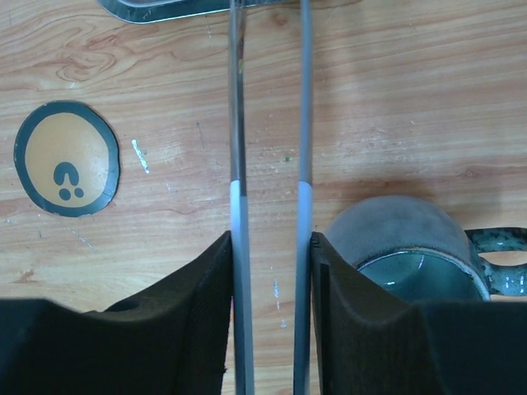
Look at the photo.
Tool tip moves 3 centimeters along its heading. Still short of the grey mug at [395, 236] afterwards? Answer: nope
Sighting down the gripper, is the grey mug at [395, 236] within 3.8 centimeters of that line? Answer: nope
